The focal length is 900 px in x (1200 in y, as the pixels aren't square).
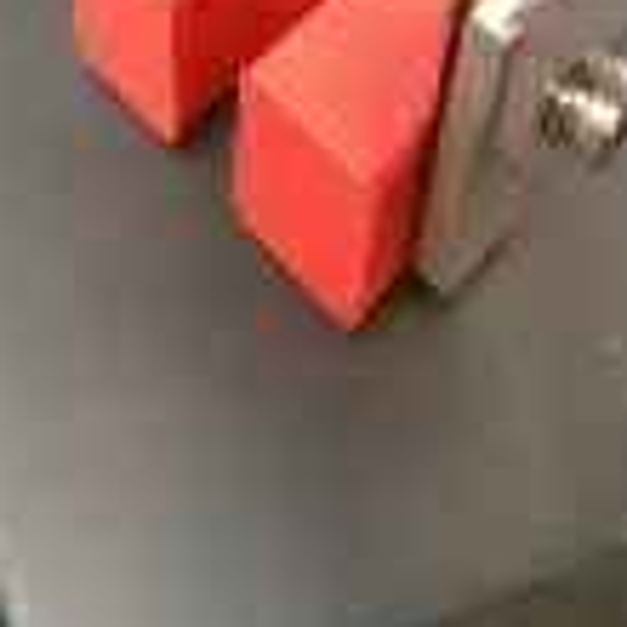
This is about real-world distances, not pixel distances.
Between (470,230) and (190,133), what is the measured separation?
1.91 inches

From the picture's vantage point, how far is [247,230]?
0.462 feet

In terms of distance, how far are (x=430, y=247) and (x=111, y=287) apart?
48mm

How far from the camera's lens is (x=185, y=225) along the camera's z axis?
0.141 m

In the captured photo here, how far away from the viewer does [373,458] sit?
126 millimetres

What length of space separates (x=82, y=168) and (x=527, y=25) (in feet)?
0.240

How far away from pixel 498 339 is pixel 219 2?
0.060 metres

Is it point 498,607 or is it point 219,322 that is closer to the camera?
point 498,607

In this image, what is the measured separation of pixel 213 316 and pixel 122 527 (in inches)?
1.11

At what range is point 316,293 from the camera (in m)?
0.134

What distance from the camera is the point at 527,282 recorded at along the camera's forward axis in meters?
0.142

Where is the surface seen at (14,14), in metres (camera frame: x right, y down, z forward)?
(-0.055, -0.041, 0.158)

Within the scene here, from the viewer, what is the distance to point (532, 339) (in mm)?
137

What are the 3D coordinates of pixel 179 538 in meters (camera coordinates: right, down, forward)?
(-0.018, 0.022, 0.118)

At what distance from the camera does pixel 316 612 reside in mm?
116

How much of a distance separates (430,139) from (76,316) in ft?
0.182

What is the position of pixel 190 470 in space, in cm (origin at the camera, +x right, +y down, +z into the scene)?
(-1.7, 1.6, 12.2)

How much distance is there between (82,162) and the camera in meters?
0.145

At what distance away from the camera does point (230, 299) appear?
0.135 meters
